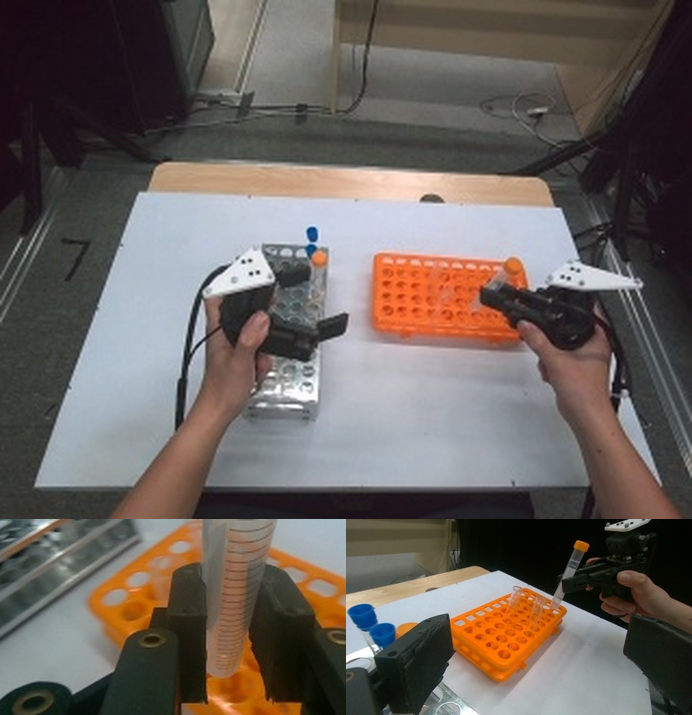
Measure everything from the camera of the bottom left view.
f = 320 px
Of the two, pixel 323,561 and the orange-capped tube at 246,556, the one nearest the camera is the orange-capped tube at 246,556.
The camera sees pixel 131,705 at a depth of 5.7 centimeters.
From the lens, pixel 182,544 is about 26.8 centimeters away.
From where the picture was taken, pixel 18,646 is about 29.3 centimeters away.
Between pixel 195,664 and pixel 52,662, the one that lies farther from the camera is pixel 52,662.
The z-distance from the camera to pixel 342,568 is 27.0 centimeters.
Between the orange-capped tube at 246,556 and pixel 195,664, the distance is 2.9 centimeters.
